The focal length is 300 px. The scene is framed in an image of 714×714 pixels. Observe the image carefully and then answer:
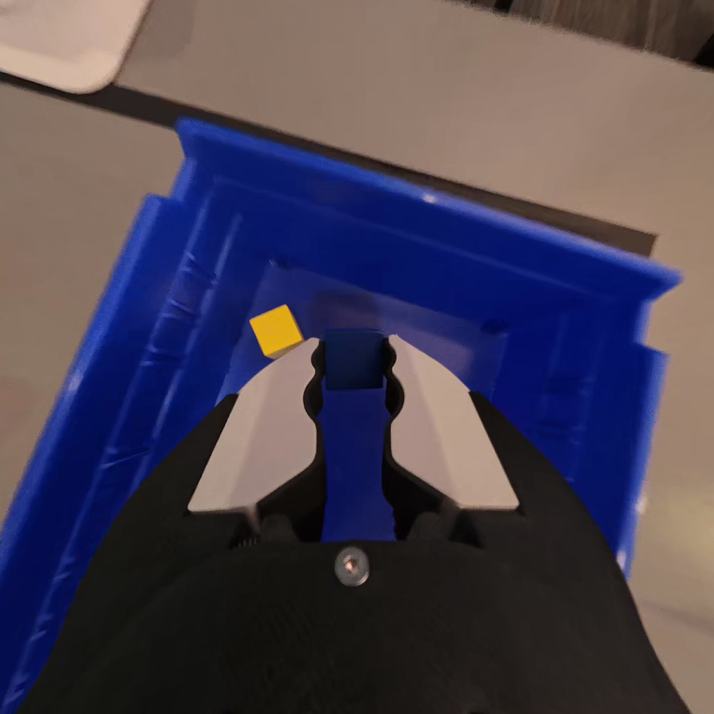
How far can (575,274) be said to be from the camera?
5.36 inches

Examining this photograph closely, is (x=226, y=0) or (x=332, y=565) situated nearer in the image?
(x=332, y=565)

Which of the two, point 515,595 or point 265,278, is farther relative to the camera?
point 265,278

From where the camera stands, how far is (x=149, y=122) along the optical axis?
0.752 feet

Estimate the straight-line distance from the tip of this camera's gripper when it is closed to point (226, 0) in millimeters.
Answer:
316

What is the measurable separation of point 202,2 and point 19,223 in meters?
0.225

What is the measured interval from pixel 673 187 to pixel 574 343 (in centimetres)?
20.6

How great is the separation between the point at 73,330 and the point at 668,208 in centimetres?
45.5

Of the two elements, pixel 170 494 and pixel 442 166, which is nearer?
pixel 170 494

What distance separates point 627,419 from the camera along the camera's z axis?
11.9 cm

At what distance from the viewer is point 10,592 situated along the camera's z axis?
107 mm

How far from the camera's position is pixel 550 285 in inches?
5.85

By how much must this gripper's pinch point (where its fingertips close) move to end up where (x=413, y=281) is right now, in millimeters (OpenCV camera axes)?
(36, -40, 41)

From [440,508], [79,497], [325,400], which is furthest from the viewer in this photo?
[325,400]

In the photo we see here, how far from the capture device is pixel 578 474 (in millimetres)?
132

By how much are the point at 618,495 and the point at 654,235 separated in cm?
23.1

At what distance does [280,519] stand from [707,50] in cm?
77.2

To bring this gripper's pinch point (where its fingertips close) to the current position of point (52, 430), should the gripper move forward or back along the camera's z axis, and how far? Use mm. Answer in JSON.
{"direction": "back", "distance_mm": 39}

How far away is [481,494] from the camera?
65mm

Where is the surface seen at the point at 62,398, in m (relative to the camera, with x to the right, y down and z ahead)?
(-0.106, 0.015, 0.107)

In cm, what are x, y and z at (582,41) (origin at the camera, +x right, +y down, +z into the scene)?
(18.8, -26.4, 25.0)

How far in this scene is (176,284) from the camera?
0.456 ft

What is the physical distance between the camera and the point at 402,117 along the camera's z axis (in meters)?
0.237

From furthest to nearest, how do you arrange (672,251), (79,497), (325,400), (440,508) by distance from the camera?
(672,251)
(325,400)
(79,497)
(440,508)

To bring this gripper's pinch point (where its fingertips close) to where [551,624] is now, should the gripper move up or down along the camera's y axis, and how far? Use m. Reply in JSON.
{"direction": "down", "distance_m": 0.045}

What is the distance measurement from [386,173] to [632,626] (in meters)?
0.262

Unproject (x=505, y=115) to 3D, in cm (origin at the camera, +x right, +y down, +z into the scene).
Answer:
(11.9, -19.4, 24.0)
